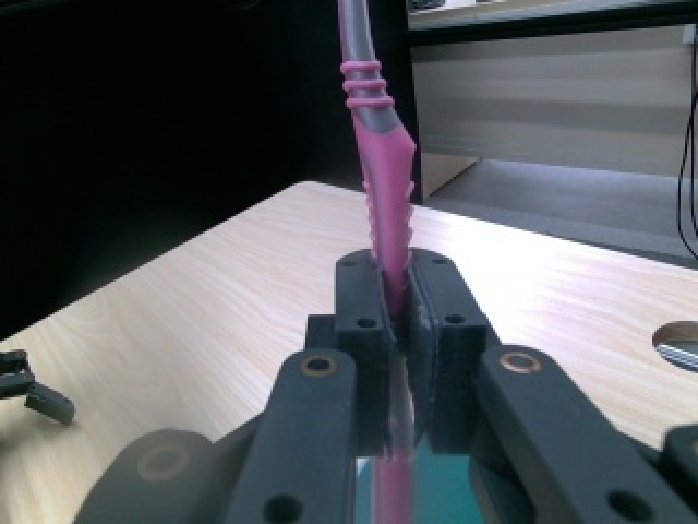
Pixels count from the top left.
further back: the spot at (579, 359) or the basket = no basket in this image
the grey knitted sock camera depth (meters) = not in the image
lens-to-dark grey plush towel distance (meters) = dark grey plush towel not found
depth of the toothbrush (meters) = 0.09
